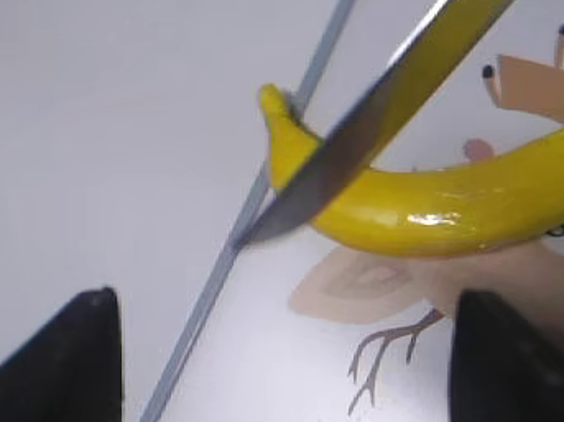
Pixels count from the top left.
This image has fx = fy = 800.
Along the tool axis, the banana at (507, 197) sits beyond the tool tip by 186 millimeters.
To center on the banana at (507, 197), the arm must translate right.
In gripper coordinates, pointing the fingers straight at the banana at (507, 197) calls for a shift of 89 millimeters right and 60 millimeters down.
